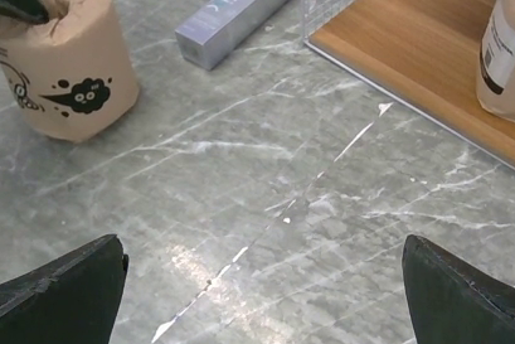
<question>Moving forward 0.2 m along where it's aimed, does the hand stay short of the tan kraft-wrapped paper towel roll at pixel 66,66?</question>
<answer>yes</answer>
<question>Sideways move to line up with the tan kraft-wrapped paper towel roll at pixel 66,66, please.</question>
<answer>0.182 m left</answer>
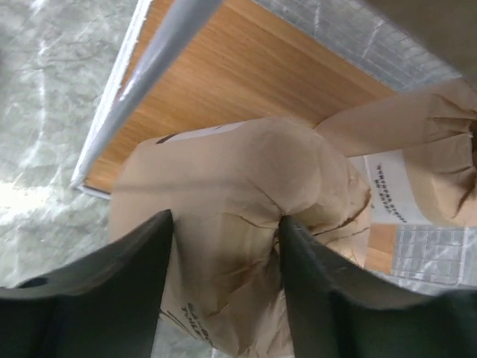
<question>Moving forward 0.1 m along where it's aimed, does the hand stay short of the tan kraft-wrapped paper towel roll at pixel 438,150?</question>
<answer>no</answer>
<question>Sideways move to line up with the tan kraft-wrapped paper towel roll at pixel 438,150, please.</question>
<answer>0.126 m right</answer>
